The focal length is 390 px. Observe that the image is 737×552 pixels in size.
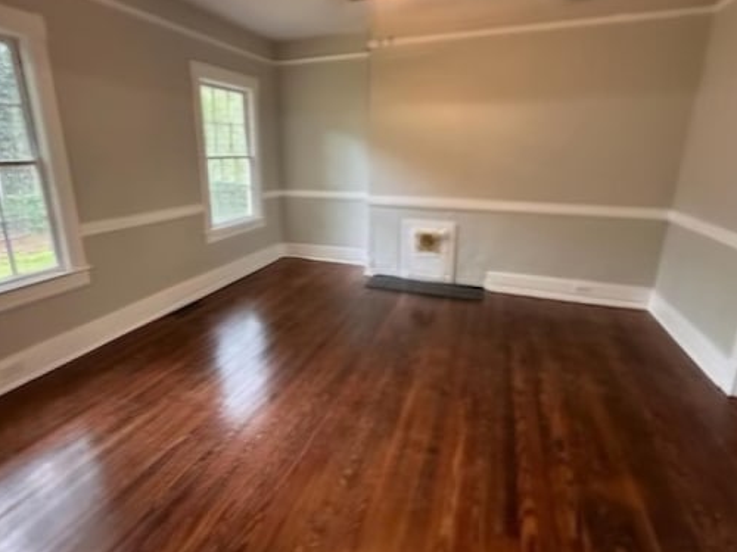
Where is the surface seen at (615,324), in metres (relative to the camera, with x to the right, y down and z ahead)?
(2.03, 0.38, 3.37)

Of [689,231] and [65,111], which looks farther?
[689,231]

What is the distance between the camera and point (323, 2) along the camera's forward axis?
10.7 ft

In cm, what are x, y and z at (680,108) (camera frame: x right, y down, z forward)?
(247, -136, 316)

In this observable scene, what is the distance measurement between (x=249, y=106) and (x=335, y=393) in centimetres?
347

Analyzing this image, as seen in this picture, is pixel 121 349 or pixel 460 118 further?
pixel 460 118

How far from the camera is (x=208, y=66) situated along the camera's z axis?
3.53 meters

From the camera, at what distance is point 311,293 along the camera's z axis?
396cm

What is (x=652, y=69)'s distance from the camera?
315cm

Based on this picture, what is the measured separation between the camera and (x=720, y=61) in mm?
2805

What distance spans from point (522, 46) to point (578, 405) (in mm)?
2980

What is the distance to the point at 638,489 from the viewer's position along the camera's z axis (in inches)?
71.2

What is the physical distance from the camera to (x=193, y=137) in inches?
138

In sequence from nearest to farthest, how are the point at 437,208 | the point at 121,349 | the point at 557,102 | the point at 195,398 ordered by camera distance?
1. the point at 195,398
2. the point at 121,349
3. the point at 557,102
4. the point at 437,208

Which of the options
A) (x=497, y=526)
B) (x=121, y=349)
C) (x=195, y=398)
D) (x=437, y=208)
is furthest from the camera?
(x=437, y=208)

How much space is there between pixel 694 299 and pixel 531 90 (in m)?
2.10

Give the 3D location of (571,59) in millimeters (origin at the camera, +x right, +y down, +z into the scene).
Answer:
(1723, -1869, 3315)

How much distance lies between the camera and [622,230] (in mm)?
3563

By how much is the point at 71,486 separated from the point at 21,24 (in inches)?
99.9

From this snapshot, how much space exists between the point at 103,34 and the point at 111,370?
2.36 metres

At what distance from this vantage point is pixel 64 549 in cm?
144

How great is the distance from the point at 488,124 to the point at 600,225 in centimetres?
137

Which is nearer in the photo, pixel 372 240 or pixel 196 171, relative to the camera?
pixel 196 171
